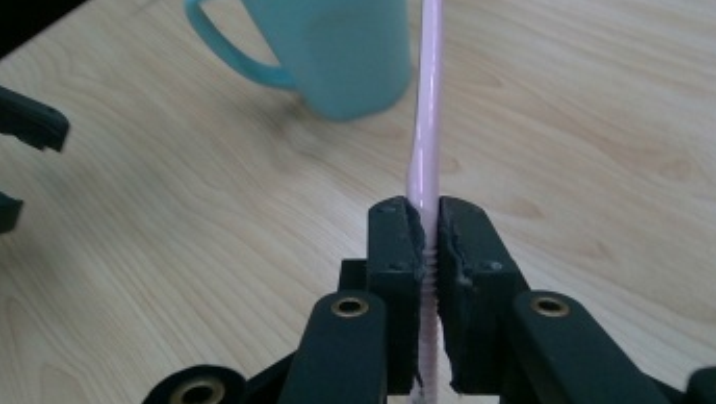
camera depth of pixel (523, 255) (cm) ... 21
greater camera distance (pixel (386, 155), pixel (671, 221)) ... pixel (386, 155)
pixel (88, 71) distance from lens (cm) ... 39
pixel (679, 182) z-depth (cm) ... 20
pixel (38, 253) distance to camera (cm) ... 29
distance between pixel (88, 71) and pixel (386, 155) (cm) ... 28
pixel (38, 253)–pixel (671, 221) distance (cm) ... 35
